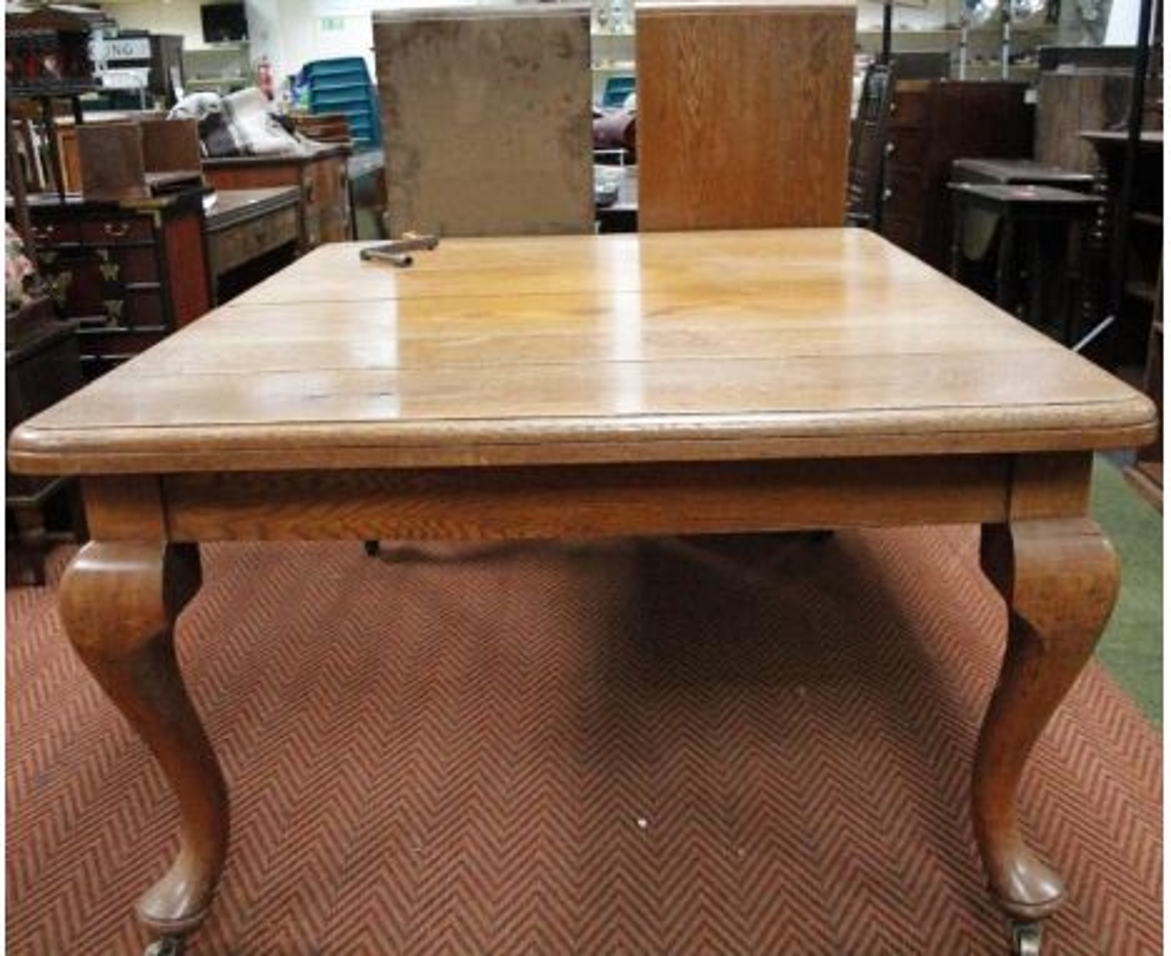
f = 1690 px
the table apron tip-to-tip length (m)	1.13
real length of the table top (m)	1.33
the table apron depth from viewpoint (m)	1.93
